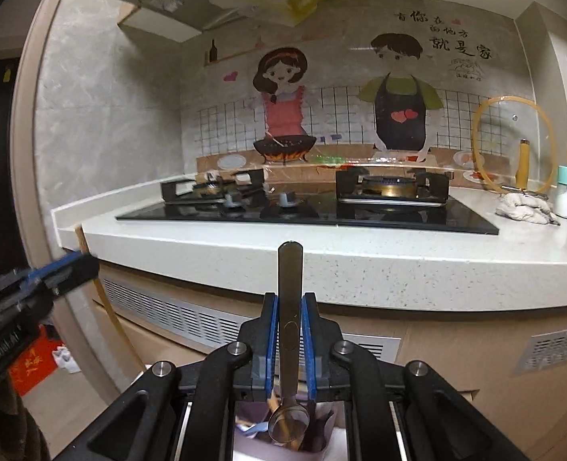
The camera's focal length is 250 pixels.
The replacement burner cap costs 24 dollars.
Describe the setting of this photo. It is a kitchen with a gas stove set into a pale countertop.
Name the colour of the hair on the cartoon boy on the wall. Black
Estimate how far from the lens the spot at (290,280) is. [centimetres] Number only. 11.1
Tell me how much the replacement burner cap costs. 24 dollars
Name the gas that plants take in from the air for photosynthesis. Carbon dioxide
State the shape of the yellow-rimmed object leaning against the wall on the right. It is round, like a disc with a thin rim.
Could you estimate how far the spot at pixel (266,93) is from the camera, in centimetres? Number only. 75.8
